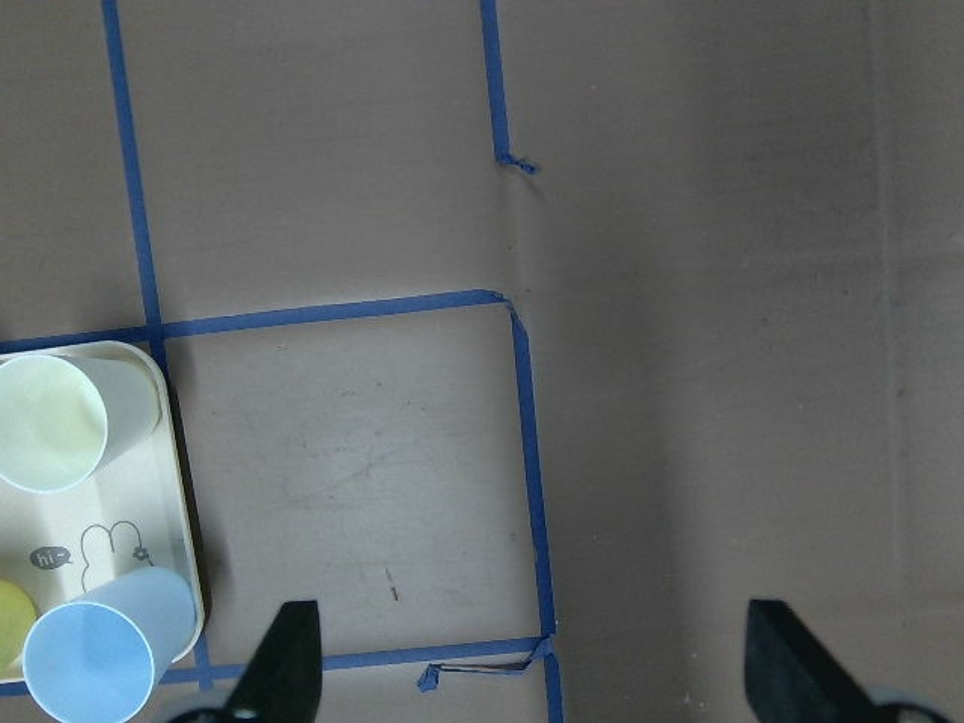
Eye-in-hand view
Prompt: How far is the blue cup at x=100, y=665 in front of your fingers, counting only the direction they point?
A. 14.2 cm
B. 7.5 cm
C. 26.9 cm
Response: C

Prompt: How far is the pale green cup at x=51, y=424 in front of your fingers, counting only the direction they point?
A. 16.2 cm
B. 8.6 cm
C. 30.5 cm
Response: C

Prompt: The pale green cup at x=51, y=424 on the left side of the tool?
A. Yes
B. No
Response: A

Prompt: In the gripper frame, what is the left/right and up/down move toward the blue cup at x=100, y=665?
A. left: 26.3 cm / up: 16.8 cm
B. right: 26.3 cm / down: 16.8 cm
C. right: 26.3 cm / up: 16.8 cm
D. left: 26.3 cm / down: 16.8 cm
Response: D

